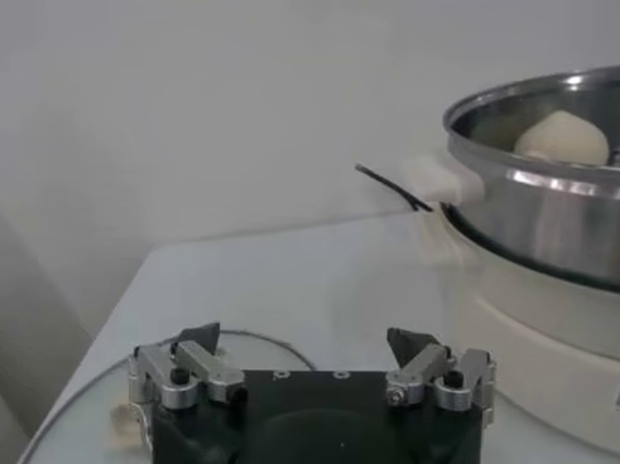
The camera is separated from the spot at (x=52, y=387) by 33 inches.
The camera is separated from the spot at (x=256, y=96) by 24 inches.
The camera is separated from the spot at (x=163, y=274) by 24 inches.
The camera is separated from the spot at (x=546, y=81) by 17 inches.
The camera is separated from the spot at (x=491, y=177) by 12 inches.
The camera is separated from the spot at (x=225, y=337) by 19 inches.
